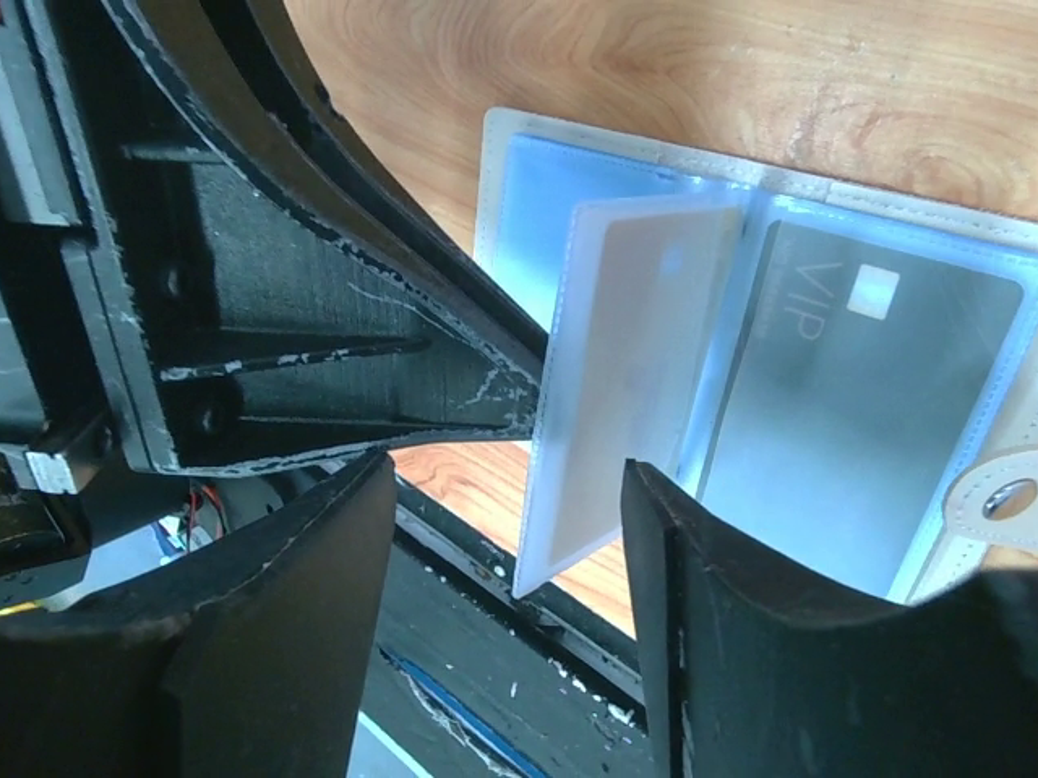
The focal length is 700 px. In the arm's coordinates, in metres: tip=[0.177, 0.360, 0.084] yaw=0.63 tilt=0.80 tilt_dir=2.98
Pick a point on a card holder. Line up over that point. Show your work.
Card holder: pixel (561, 166)
Spot straight below the gripper: (656, 380)
Gap right in the image: about -0.029 m
Gap up in the image: about 0.059 m
Image right, in the arm's axes = (cos(yaw), sin(yaw)) = (cos(0.63), sin(0.63)) = (0.808, 0.589)
Image up, in the arm's axes = (-sin(yaw), cos(yaw)) = (-0.589, 0.808)
Move = gap right * image right + gap up * image up = -0.029 * (0.808, 0.589) + 0.059 * (-0.589, 0.808) = (-0.058, 0.031) m
Target = tip + move = (0.177, 0.360) + (-0.058, 0.031) = (0.119, 0.391) m
Distance to move = sqrt((-0.058)^2 + 0.031^2) = 0.066 m
Already lined up (within 0.02 m)? 0.066 >= 0.02, so no
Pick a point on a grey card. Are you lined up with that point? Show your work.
Grey card: pixel (876, 323)
Spot straight below the gripper: (656, 380)
Gap right in the image: about 0.057 m
Gap up in the image: about 0.026 m
Image right, in the arm's axes = (cos(yaw), sin(yaw)) = (cos(0.63), sin(0.63)) = (0.808, 0.589)
Image up, in the arm's axes = (-sin(yaw), cos(yaw)) = (-0.589, 0.808)
Move = gap right * image right + gap up * image up = 0.057 * (0.808, 0.589) + 0.026 * (-0.589, 0.808) = (0.031, 0.055) m
Target = tip + move = (0.177, 0.360) + (0.031, 0.055) = (0.208, 0.415) m
Distance to move = sqrt(0.031^2 + 0.055^2) = 0.063 m
Lined up (within 0.02 m)? 0.063 >= 0.02, so no
